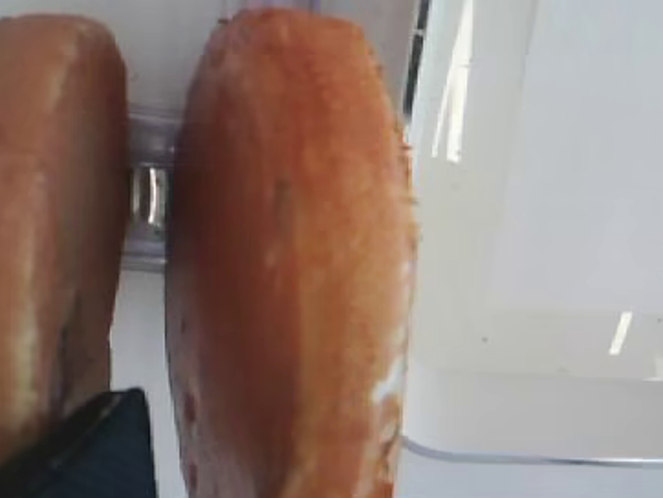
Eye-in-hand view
Say whether pixel 281,44 sits closer to the lens than pixel 158,211 does.
Yes.

Estimate how far from the lens pixel 48,390 is.
11.7 cm.

Of pixel 286,486 and pixel 160,332, which sits deeper in the scene?
Pixel 160,332.

I'd like the distance from the camera to pixel 268,39.
13.0 cm.

Would pixel 77,469 be more than 19 cm from the camera in this shot?
No.

